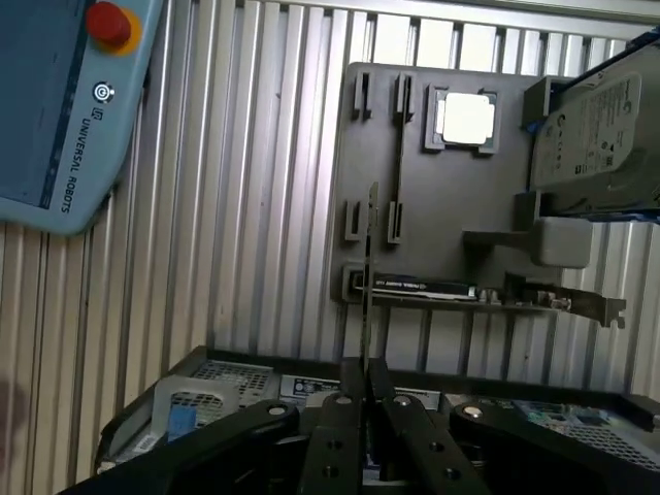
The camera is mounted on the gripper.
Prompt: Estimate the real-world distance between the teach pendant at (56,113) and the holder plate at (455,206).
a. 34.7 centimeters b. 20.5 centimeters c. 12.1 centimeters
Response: a

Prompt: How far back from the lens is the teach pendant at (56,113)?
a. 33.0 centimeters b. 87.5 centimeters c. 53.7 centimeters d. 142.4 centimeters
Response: a

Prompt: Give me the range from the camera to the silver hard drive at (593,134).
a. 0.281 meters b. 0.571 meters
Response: a

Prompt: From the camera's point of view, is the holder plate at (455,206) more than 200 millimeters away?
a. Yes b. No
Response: a

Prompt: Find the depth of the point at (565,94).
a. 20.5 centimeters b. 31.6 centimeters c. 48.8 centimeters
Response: b

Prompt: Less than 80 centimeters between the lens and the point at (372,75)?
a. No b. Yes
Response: b

